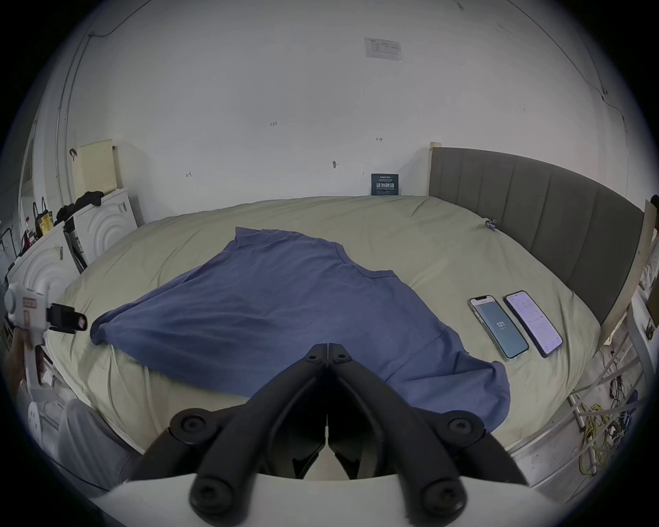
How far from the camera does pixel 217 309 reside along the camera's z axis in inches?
12.15

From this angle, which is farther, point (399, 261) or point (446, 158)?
point (446, 158)

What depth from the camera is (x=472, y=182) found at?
0.626m

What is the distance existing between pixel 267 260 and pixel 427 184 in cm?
115.4

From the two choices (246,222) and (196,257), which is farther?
(246,222)

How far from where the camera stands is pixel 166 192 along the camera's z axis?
1.038 meters

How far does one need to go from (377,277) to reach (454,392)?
251mm

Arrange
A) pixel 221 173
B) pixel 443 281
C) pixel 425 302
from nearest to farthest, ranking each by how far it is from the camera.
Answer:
pixel 425 302 < pixel 443 281 < pixel 221 173

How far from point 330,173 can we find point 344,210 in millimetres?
445

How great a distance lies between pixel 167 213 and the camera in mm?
1121

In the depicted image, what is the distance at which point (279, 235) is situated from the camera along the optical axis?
531mm

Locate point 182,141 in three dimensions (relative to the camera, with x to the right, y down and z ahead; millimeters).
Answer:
(-978, -813, 875)

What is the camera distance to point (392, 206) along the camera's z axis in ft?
2.621

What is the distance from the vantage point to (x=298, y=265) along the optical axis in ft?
1.394

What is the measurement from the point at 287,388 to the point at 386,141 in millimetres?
1247

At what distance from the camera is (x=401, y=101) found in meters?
0.840

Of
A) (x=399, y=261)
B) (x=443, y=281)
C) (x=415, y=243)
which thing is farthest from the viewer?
(x=415, y=243)

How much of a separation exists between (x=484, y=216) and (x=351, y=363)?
0.807 meters

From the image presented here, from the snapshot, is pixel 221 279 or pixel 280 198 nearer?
pixel 221 279

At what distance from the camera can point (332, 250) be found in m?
0.466

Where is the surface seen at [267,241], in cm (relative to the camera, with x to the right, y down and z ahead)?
(-17.0, -6.2, 51.5)

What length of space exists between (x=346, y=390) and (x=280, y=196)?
1205 millimetres

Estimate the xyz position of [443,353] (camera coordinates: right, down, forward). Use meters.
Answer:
(0.163, 0.128, 0.228)
